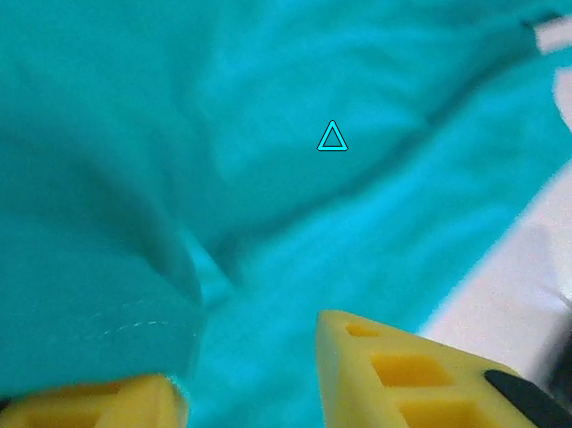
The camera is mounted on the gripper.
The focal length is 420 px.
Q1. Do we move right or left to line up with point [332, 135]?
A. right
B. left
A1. A.

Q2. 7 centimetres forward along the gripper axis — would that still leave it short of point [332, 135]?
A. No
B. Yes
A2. B.

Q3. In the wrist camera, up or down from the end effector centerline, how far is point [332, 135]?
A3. up: 0.7 centimetres

